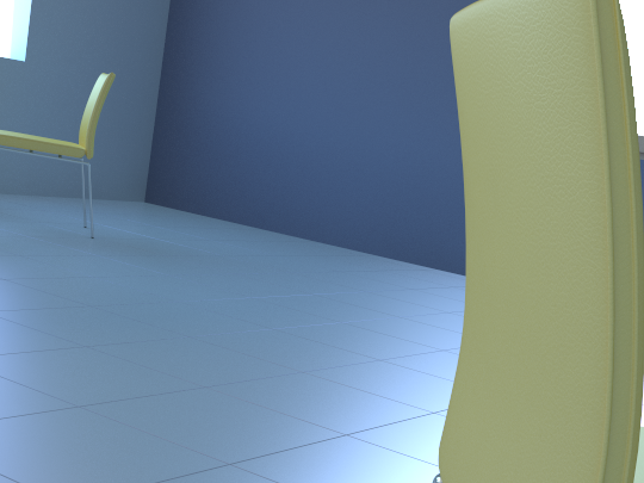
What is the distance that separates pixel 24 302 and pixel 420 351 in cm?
114

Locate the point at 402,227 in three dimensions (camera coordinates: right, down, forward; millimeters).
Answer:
(425, -75, 5569)

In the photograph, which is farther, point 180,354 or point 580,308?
point 180,354

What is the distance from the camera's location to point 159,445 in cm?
191

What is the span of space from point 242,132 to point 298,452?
439cm

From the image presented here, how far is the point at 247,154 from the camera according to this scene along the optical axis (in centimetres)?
620

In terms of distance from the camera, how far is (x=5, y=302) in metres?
2.99

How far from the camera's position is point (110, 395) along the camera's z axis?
2196 mm

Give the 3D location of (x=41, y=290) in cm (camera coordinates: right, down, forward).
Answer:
(-83, 15, 324)

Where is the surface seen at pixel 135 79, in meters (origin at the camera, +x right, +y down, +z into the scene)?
(-1.10, -0.96, 6.46)

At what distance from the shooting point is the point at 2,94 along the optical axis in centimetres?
577

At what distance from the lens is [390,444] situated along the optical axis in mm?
2116

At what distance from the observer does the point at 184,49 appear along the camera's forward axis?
6.50 metres

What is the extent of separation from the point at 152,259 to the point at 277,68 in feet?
7.05

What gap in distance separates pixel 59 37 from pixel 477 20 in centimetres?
559

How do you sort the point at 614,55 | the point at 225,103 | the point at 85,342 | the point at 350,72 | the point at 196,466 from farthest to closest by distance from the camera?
the point at 225,103
the point at 350,72
the point at 85,342
the point at 196,466
the point at 614,55

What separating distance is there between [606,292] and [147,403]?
67.6 inches

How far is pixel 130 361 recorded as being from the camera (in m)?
2.51

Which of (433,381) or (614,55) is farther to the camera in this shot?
(433,381)

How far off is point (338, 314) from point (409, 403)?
1138mm

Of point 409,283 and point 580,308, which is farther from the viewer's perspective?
point 409,283

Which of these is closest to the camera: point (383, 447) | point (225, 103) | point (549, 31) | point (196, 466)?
point (549, 31)

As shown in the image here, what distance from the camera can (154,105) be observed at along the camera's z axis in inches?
261
